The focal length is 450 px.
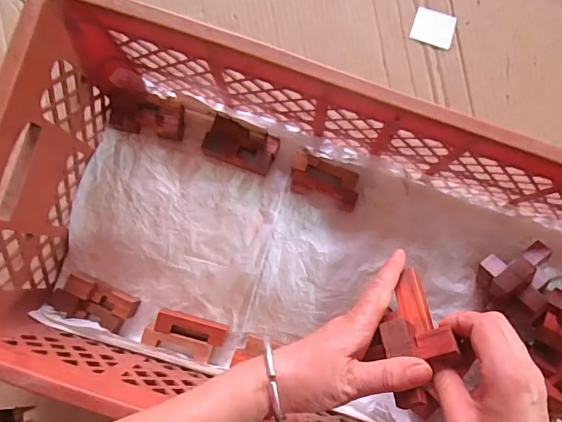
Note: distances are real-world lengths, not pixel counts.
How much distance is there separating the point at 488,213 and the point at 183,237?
1.207ft

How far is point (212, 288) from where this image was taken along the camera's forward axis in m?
0.534

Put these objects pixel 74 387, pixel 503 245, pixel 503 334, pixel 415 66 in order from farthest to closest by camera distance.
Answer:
pixel 415 66 → pixel 503 245 → pixel 74 387 → pixel 503 334

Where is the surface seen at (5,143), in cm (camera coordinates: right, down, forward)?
(-23.5, -5.6, 41.9)

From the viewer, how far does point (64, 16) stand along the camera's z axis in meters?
0.440

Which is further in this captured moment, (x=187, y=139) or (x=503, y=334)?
(x=187, y=139)

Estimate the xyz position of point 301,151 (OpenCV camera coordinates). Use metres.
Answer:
(0.025, -0.067, 0.530)

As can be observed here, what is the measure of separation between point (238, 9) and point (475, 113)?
332 mm

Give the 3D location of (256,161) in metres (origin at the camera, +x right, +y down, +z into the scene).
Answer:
(-0.027, -0.057, 0.551)

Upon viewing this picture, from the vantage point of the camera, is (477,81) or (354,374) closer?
(354,374)

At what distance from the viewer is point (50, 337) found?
47.2cm

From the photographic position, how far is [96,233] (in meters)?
0.553

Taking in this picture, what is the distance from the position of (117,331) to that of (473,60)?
0.552 metres

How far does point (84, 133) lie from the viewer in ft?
1.750

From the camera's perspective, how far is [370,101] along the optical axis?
15.89 inches

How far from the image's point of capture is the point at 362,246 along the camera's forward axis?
53.6 cm

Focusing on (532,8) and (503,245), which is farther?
(532,8)

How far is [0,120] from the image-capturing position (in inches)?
15.94

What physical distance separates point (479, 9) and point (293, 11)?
0.241 meters

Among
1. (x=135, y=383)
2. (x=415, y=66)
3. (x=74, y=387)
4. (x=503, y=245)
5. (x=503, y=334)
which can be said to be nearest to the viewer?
(x=503, y=334)

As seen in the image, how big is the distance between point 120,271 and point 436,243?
381 mm

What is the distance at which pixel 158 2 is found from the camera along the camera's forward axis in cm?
61.1

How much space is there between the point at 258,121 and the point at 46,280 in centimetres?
30.3
